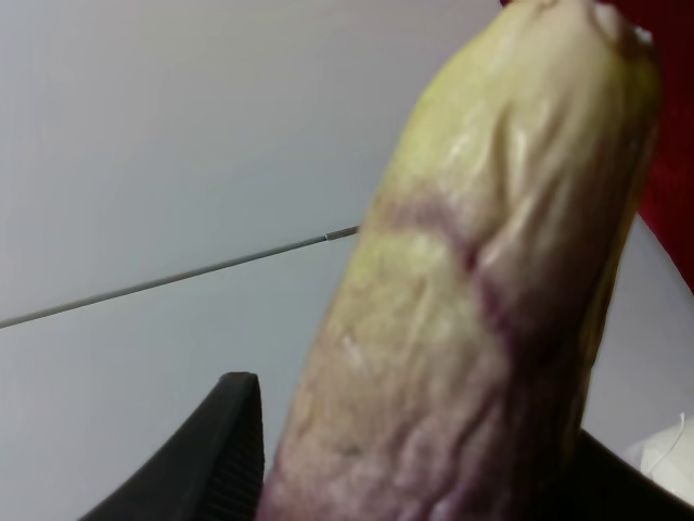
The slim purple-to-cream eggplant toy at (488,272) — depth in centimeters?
7.6

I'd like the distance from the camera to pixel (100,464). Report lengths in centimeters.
32.6

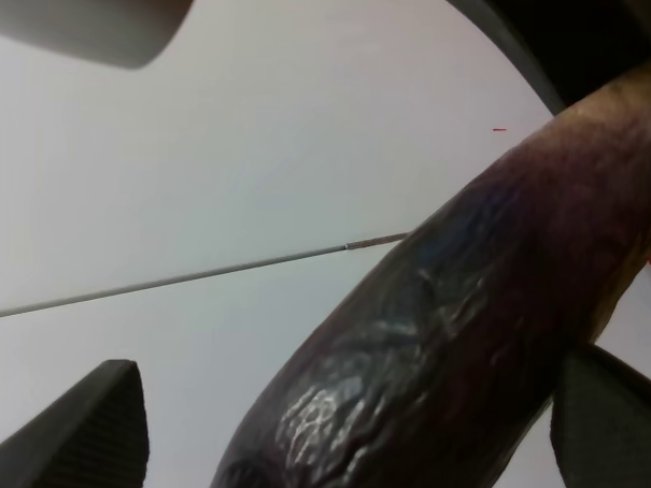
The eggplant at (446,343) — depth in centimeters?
10.2

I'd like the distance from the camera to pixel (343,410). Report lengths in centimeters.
10.0

